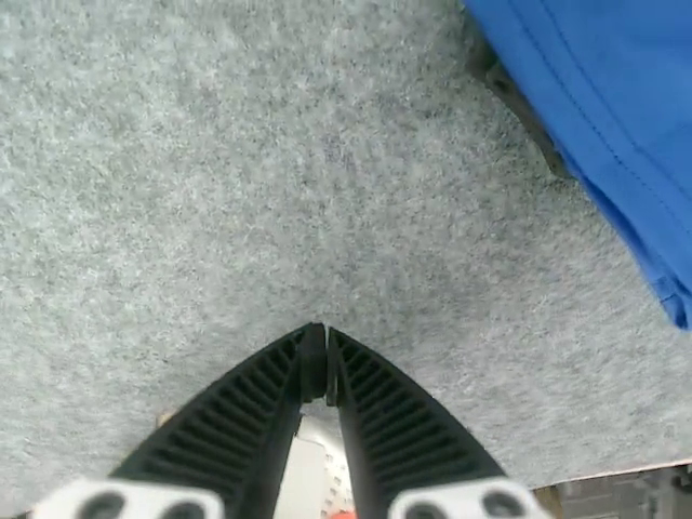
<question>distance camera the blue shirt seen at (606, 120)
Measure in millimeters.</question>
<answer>about 152 millimetres</answer>
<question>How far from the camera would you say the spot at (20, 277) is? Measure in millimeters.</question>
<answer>about 227 millimetres</answer>
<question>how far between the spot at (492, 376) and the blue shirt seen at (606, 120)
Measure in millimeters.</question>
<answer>about 136 millimetres</answer>
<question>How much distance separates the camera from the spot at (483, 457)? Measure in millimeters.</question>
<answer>about 87 millimetres</answer>
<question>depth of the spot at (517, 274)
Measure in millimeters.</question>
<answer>about 219 millimetres</answer>
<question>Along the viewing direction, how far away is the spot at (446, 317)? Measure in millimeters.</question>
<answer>about 229 millimetres</answer>
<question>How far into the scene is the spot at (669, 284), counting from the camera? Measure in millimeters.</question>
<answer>about 165 millimetres</answer>
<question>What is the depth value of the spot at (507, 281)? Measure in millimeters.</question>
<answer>about 221 millimetres</answer>
